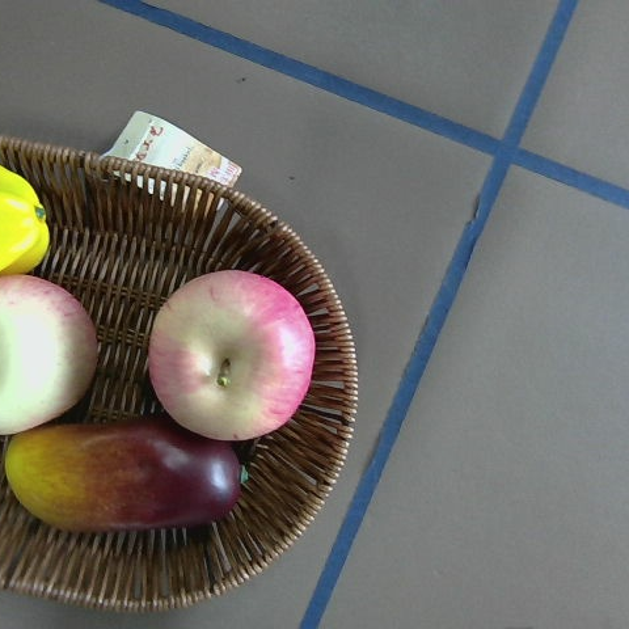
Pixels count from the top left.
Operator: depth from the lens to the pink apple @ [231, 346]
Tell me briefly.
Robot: The depth at the pink apple @ [231, 346] is 27.1 centimetres.
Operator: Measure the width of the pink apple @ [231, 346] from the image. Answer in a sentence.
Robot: The width across the pink apple @ [231, 346] works out to 7.6 centimetres.
